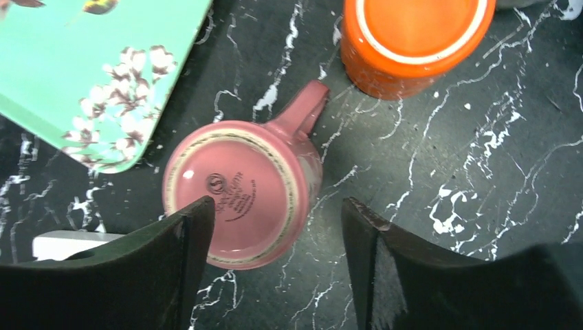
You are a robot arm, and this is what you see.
Which of point 32,40 and point 552,93 is at the greater distance from the camera? -> point 32,40
what is distance of point 208,313 to the camera
(in mm) Just the number. -> 306
how far point 262,30 from point 552,93
(in mm) Just the number. -> 242
